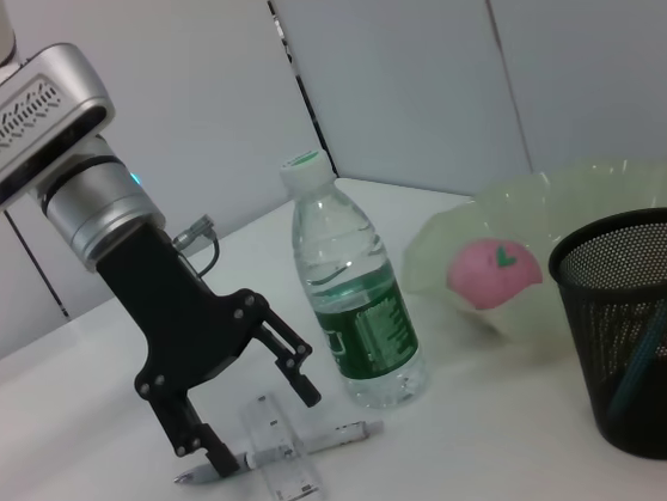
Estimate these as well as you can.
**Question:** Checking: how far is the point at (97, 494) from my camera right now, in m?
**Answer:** 0.528m

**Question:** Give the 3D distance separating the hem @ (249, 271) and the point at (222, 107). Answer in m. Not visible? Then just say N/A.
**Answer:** N/A

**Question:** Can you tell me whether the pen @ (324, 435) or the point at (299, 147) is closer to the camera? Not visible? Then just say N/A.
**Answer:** the pen @ (324, 435)

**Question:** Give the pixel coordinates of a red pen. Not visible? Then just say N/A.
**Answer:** N/A

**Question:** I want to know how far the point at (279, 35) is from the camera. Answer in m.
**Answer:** 0.966m

